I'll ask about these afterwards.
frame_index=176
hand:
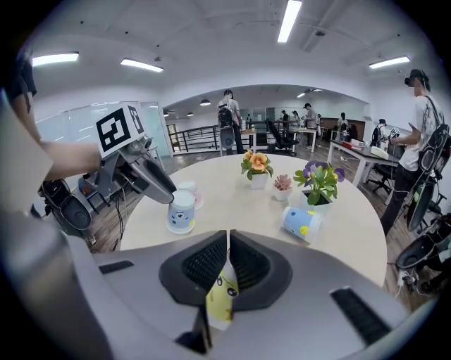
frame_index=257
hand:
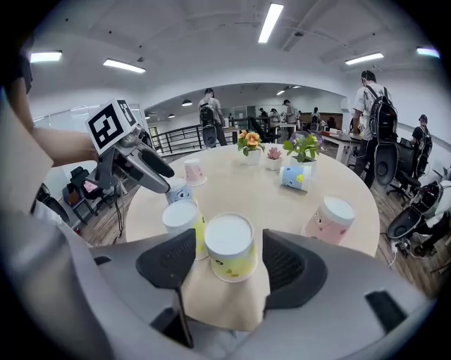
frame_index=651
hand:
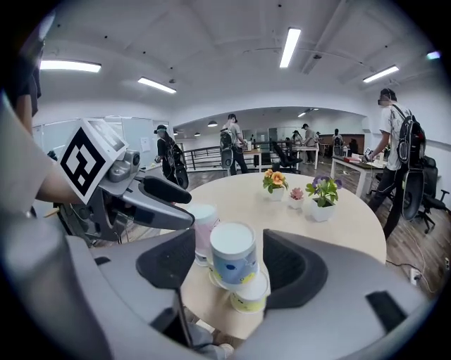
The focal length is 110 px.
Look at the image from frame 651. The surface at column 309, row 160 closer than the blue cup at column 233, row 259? Nope.
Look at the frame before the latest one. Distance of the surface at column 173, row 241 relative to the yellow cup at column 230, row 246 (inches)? Approximately 1.9 inches.
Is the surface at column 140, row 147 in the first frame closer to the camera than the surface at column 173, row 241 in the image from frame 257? Nope.
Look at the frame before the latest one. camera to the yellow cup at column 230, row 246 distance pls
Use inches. Approximately 3.4 inches.
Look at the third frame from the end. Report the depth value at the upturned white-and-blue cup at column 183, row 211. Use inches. Approximately 7.6 inches.
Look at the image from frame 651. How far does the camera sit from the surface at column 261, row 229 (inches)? Approximately 12.5 inches.
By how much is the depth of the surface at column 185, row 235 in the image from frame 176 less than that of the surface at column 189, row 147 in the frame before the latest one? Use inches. 144.2 inches.
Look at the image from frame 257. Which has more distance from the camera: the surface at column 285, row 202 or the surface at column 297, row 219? The surface at column 285, row 202.
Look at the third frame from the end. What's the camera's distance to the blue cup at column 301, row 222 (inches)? Approximately 7.2 inches.
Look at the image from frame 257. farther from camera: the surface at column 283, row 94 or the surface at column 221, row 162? The surface at column 283, row 94.
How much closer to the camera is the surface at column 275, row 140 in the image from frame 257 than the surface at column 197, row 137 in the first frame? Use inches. 34.7 inches.
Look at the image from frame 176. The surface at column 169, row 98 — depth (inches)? Approximately 121.9 inches.
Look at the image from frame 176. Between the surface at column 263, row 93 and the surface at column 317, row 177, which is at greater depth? The surface at column 263, row 93.
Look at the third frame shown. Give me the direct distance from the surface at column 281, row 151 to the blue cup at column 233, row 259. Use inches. Approximately 122.3 inches.
